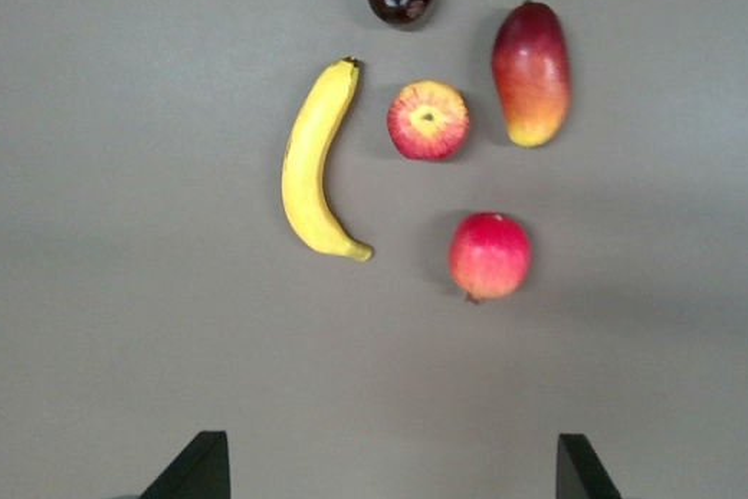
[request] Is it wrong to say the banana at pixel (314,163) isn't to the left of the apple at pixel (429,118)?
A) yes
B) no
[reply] A
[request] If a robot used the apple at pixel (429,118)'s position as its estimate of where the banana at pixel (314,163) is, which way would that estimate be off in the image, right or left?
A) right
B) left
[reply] A
